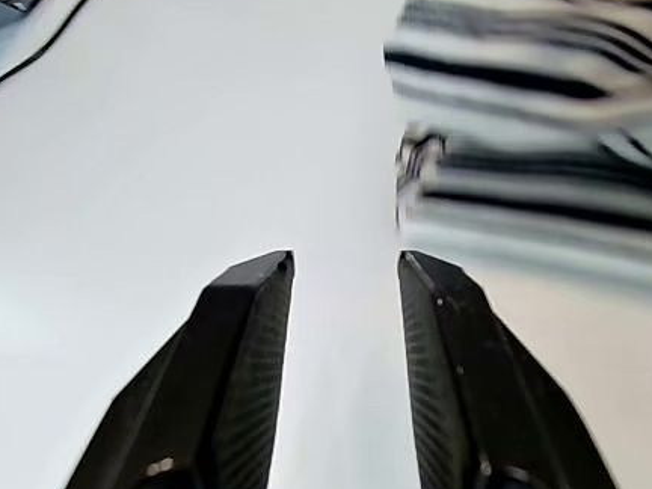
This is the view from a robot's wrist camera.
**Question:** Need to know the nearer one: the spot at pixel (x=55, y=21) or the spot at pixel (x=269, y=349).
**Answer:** the spot at pixel (x=269, y=349)

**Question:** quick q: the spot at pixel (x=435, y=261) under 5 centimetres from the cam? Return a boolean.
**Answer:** false

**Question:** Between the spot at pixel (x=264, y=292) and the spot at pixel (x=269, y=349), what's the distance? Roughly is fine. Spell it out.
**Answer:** one centimetre

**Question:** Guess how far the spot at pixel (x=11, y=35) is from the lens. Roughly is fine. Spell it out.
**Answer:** forty-six centimetres

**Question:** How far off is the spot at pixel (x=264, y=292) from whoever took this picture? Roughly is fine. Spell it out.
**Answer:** eight centimetres

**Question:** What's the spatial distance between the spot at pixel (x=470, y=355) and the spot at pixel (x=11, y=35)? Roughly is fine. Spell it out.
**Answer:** fifty-six centimetres

